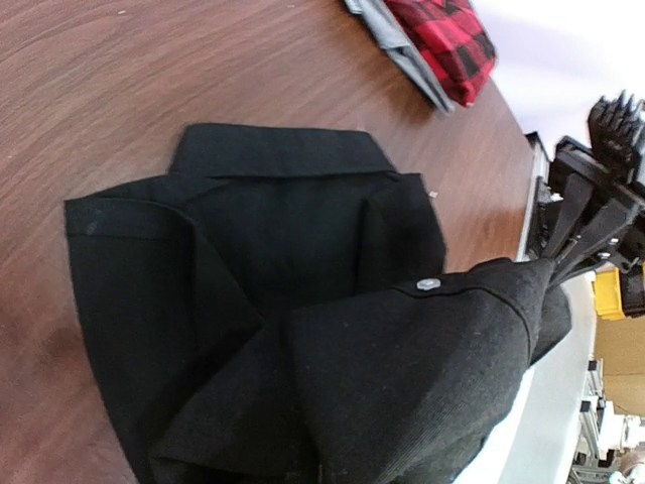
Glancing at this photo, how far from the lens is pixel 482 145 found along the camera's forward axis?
409 millimetres

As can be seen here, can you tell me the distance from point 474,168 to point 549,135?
38.1 cm

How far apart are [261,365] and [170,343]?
2.53 inches

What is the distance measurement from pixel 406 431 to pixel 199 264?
13.2 cm

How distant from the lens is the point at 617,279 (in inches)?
27.19

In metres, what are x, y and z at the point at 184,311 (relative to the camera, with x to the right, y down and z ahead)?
(-0.074, 0.030, 0.161)

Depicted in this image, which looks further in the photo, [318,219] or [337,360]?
[318,219]

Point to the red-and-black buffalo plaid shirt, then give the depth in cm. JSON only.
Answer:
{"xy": [443, 41], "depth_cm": 28.6}

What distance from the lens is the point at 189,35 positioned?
18.8 centimetres

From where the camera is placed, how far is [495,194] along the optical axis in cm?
40.7

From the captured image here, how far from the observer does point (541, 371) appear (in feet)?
1.431

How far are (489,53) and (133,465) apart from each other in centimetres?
51.8

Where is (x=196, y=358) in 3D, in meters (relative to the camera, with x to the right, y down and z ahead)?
(-0.070, 0.055, 0.161)

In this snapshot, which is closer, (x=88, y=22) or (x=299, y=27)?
(x=88, y=22)

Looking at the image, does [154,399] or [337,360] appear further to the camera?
[154,399]

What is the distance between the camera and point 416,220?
0.273m

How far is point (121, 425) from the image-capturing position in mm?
133

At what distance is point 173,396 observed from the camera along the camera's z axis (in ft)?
0.493
